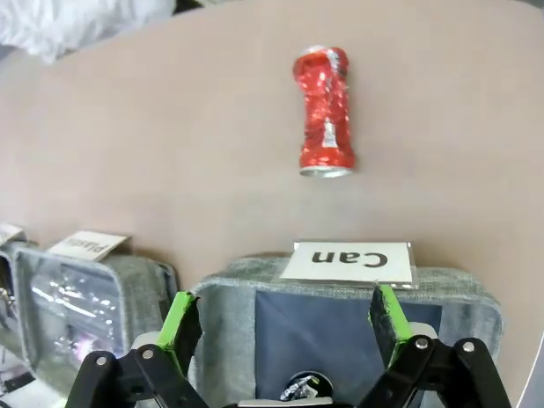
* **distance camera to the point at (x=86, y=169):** 44.0 centimetres
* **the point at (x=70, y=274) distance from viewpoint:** 44.5 centimetres
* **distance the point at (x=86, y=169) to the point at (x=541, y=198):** 60.5 centimetres
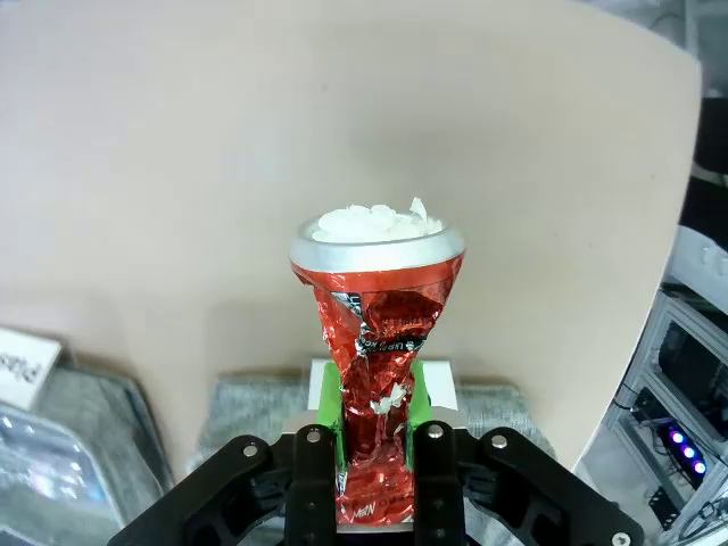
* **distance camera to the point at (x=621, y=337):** 33.2 centimetres
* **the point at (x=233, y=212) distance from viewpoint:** 27.7 centimetres
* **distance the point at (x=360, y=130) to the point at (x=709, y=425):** 135.8 centimetres
